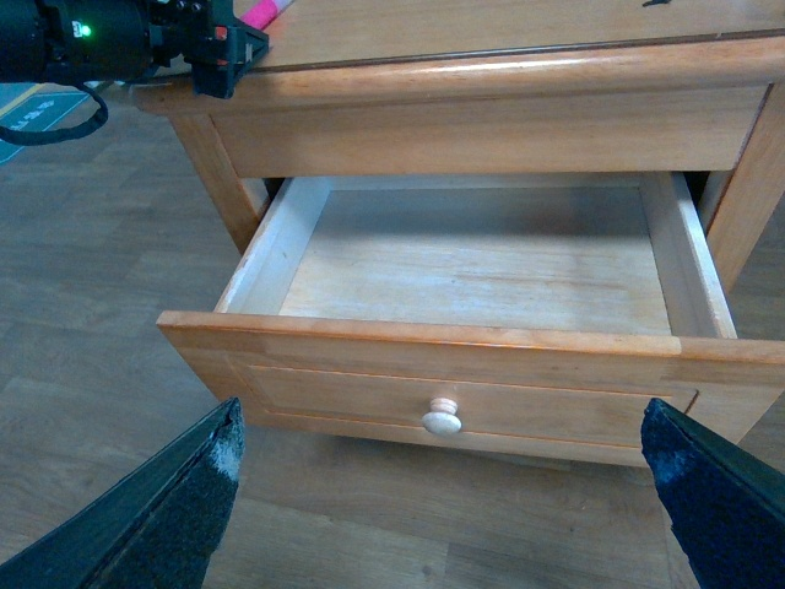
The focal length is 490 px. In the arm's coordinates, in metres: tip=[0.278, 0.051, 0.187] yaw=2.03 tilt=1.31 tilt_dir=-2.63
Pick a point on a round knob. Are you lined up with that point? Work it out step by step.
Round knob: pixel (440, 419)
Spot straight below the gripper: below the image
Error right in the image ≈ -0.009 m
Error up in the image ≈ 0.115 m
Image right, in the arm's axes = (cos(yaw), sin(yaw)) = (cos(2.03), sin(2.03)) = (-0.443, 0.896)
Image up, in the arm's axes = (-sin(yaw), cos(yaw)) = (-0.896, -0.443)
Move = error right · image right + error up · image up = -0.009 · (-0.443, 0.896) + 0.115 · (-0.896, -0.443) = (-0.099, -0.059) m
New position = tip + move = (0.278, 0.051) + (-0.099, -0.059) = (0.179, -0.008) m
Length of the move = √((-0.099)² + (-0.059)²) = 0.115 m
Lined up (within 0.02 m)? 0.115 ≥ 0.02, so no
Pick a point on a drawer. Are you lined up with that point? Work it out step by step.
Drawer: pixel (466, 257)
Spot straight below the gripper: below the image
Error right in the image ≈ 0.024 m
Error up in the image ≈ 0.298 m
Image right, in the arm's axes = (cos(yaw), sin(yaw)) = (cos(2.03), sin(2.03)) = (-0.443, 0.896)
Image up, in the arm's axes = (-sin(yaw), cos(yaw)) = (-0.896, -0.443)
Move = error right · image right + error up · image up = 0.024 · (-0.443, 0.896) + 0.298 · (-0.896, -0.443) = (-0.278, -0.111) m
New position = tip + move = (0.278, 0.051) + (-0.278, -0.111) = (0.000, -0.060) m
Length of the move = √((-0.278)² + (-0.111)²) = 0.299 m
Lined up (within 0.02 m)? 0.299 ≥ 0.02, so no
